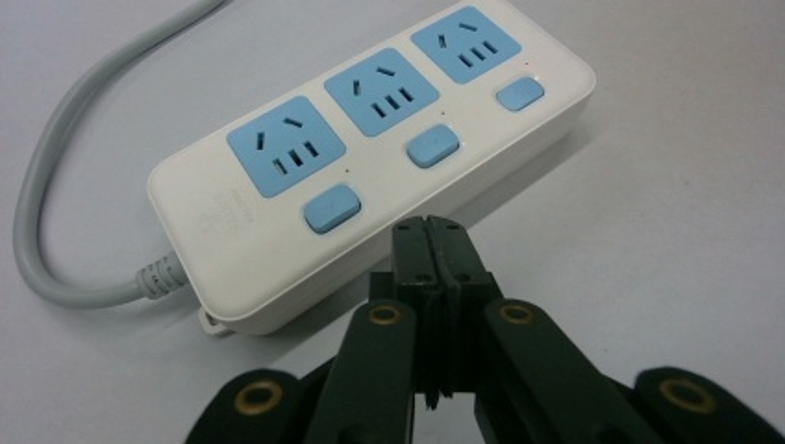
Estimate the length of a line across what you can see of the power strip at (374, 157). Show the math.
Actual size ≈ 16.4 cm
Edge pixels: (184, 264), (567, 50)
Apparent size = √((567 - 184)² + (264 - 50)²) = 439 px
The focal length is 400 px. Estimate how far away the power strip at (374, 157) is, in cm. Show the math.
Distance from the camera = focal length × actual size / apparent size = 400 × 16.4 / 439 = 14.9 cm
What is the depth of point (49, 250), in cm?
16.3
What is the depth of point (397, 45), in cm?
16.6
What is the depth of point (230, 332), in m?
0.147
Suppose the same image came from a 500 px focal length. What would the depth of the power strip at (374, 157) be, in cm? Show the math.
Distance from the camera = focal length × actual size / apparent size = 500 × 16.4 / 439 = 18.7 cm
